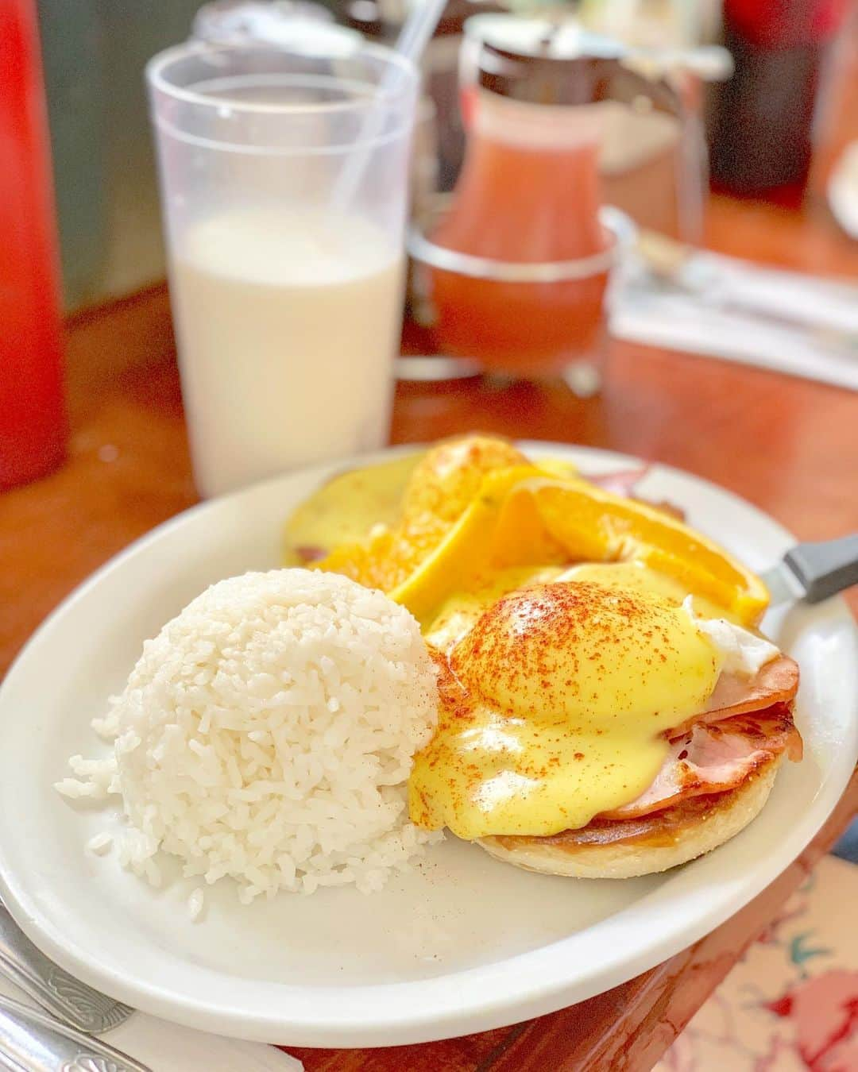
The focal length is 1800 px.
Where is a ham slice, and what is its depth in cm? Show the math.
Location: (716, 759)
Endpoints: (600, 817), (791, 719)
Apparent size = sqrt((791 - 600)**2 + (817 - 719)**2) = 215 px
Real size ~ 5.4 cm
Distance from the camera = focal length * real size / apparent size = 1800 * 5.4 / 215 = 45.2 cm
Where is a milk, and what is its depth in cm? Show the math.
Location: (282, 340)
Endpoints: (259, 477), (303, 211)
Apparent size = sqrt((303 - 259)**2 + (477 - 211)**2) = 270 px
Real size ~ 8.8 cm
Distance from the camera = focal length * real size / apparent size = 1800 * 8.8 / 270 = 58.7 cm
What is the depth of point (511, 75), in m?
0.622
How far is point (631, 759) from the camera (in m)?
0.446
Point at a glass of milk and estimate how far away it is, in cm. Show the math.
Location: (282, 244)
Endpoints: (282, 469), (285, 45)
Apparent size = sqrt((285 - 282)**2 + (469 - 45)**2) = 424 px
Real size ~ 13.7 cm
Distance from the camera = focal length * real size / apparent size = 1800 * 13.7 / 424 = 58.2 cm
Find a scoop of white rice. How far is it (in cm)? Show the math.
Location: (272, 737)
Endpoints: (121, 839), (420, 637)
Apparent size = sqrt((420 - 121)**2 + (839 - 637)**2) = 361 px
Real size ~ 9.1 cm
Distance from the camera = focal length * real size / apparent size = 1800 * 9.1 / 361 = 45.4 cm
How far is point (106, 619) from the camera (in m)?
0.516
